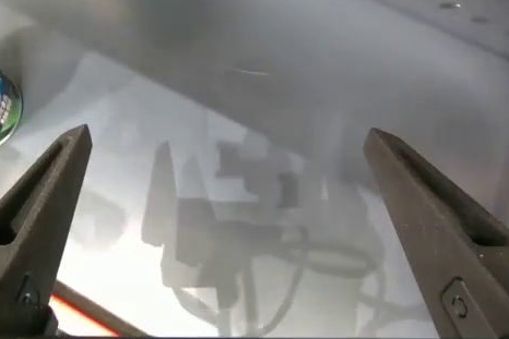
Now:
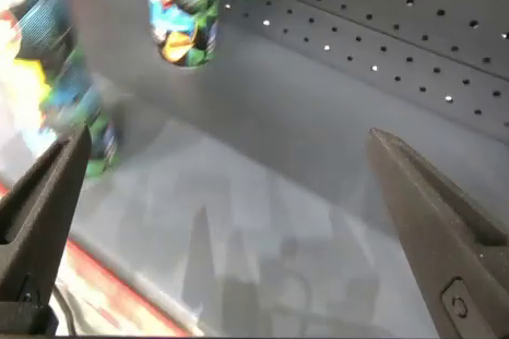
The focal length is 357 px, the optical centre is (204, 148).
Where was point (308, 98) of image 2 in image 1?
[270, 12]
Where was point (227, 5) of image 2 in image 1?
out of view
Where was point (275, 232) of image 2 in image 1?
[233, 198]
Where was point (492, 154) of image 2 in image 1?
[491, 74]
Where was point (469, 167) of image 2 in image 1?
[464, 93]
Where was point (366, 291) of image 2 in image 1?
[343, 261]
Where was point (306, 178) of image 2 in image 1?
[269, 123]
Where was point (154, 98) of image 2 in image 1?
[63, 25]
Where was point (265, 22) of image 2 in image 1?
out of view
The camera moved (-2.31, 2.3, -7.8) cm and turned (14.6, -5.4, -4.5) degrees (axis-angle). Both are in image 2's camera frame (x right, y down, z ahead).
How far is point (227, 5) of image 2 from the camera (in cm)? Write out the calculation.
Match in image 1: out of view, so can't triangulate
Depth by eye ≈ 42.7 cm
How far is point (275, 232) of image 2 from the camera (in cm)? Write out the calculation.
Match in image 1: (233, 198)
Lens distortion: small
Corrected for the turn = (233, 198) rotated by (-14.6, 5.4, 4.5) degrees = (263, 301)
Disparity in y = 301 - 232 = 69 px
Pixels from centre = 301 - 148 = 153 px
Depth = (focal length · move down - pixels from centre · move ahead) / disparity = (357 · 2.3 - 153 · (-7.8)) / 69 = (821.1 - (-1193.4)) / 69 = 2014.5 / 69 = 29.2 cm
